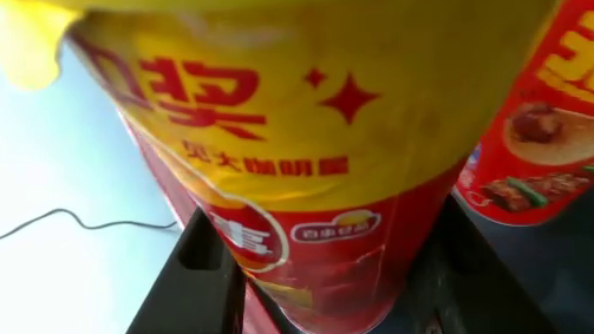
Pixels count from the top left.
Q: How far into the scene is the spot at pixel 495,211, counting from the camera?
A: 217 millimeters
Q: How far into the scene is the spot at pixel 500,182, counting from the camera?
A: 196 millimeters
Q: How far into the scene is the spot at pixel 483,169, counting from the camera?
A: 200 millimeters
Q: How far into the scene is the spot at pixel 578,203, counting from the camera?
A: 224 millimeters
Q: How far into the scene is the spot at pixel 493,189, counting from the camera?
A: 204 millimeters
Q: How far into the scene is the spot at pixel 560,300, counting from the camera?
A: 198 millimeters
